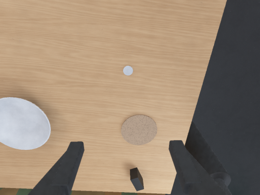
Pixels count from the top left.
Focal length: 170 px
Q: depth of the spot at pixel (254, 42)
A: Roughly 100.4 cm.
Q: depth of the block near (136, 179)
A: Roughly 50.8 cm.
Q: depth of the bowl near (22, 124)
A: Roughly 45.7 cm.
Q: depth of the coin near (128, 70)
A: Roughly 40.7 cm.
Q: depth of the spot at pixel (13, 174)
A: Roughly 53.5 cm.
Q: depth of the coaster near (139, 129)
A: Roughly 47.6 cm.
